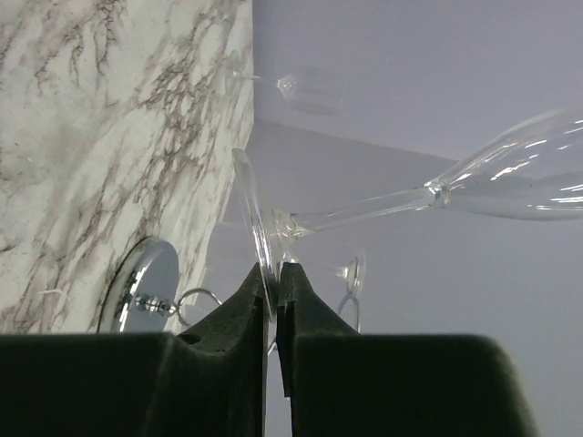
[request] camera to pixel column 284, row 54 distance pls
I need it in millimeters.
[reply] 713 mm
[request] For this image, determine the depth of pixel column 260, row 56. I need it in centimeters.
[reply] 72.9 cm
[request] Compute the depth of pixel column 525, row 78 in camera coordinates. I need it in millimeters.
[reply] 659 mm
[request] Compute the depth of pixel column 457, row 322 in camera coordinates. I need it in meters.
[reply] 0.715 m
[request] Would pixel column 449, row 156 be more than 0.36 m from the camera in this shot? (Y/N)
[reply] Y
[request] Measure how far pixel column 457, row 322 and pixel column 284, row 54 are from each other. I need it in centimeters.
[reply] 64.0 cm
